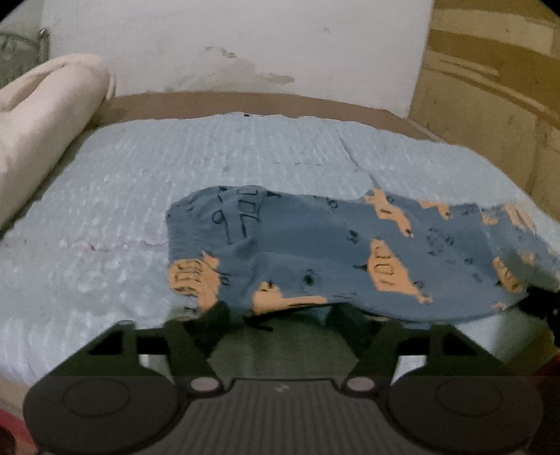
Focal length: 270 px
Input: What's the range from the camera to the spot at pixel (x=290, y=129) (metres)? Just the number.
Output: 0.561
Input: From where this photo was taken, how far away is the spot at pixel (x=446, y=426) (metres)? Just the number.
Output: 0.035
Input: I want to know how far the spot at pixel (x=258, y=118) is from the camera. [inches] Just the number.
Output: 23.7
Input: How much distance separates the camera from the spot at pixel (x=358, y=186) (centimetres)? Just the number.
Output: 37.9
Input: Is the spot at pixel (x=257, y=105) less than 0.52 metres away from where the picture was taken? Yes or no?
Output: no
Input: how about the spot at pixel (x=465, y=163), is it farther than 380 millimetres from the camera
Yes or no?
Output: yes
